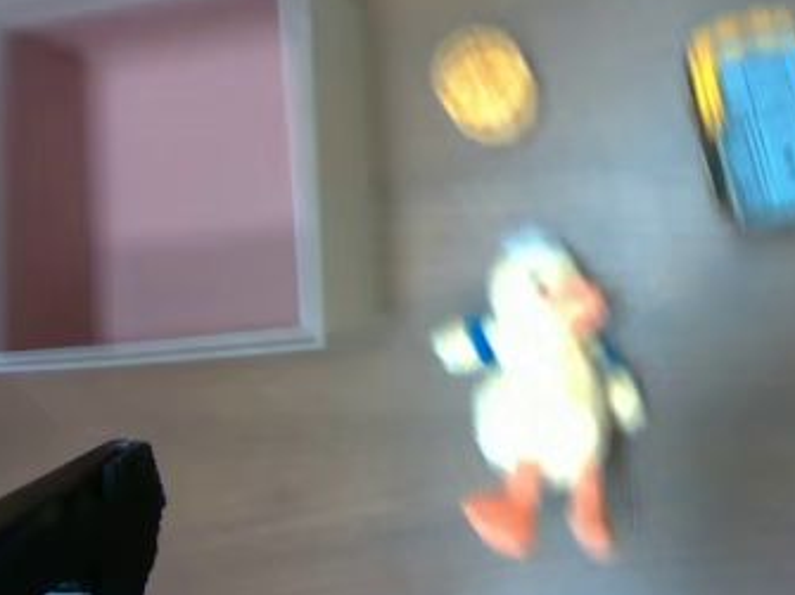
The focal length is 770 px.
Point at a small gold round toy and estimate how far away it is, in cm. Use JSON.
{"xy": [485, 81], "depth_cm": 40.9}
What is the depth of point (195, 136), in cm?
46.9
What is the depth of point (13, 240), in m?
0.420
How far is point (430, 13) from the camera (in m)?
0.442
